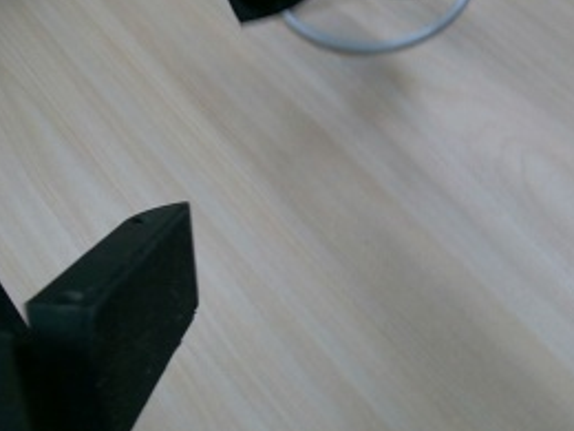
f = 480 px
- Are the camera and the spot at x=118, y=410 separated by more than 1.6 in?
- yes
- From where this photo was taken, how far away is the spot at x=45, y=195?
- 11.7 in
- How far back from the lens is the spot at x=502, y=259?
- 9.2 in
- Camera-to-spot at x=102, y=414 range?
- 2.7 in
- Could you tell me how far apart the spot at x=250, y=328 and the spot at x=45, y=195 really are?
- 5.8 in
- distance camera the spot at x=250, y=328
- 9.8 in
- More than 16 in between the camera and the spot at x=301, y=200?
- no
- depth of the spot at x=113, y=394
- 2.7 in
